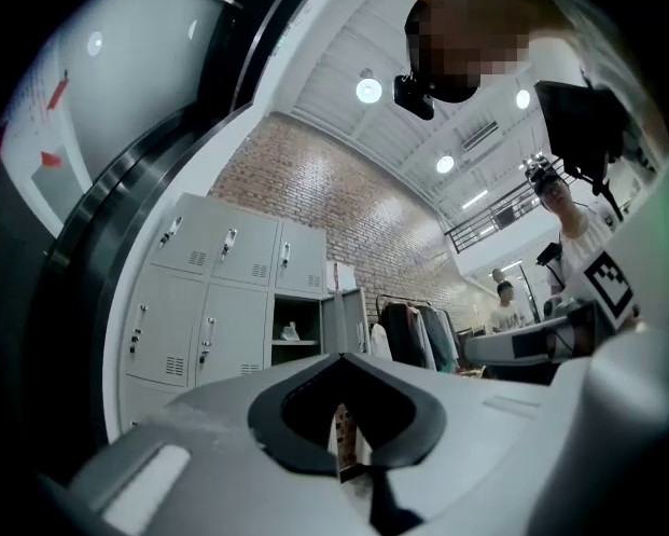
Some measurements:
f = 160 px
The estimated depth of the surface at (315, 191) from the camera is one hundred eighty-six centimetres.
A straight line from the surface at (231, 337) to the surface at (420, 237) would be three hundred twenty-nine centimetres long.
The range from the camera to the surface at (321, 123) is two hundred ninety-two centimetres.
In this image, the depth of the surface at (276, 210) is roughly one hundred forty-five centimetres.
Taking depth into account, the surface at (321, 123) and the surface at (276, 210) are three hundred seven centimetres apart.
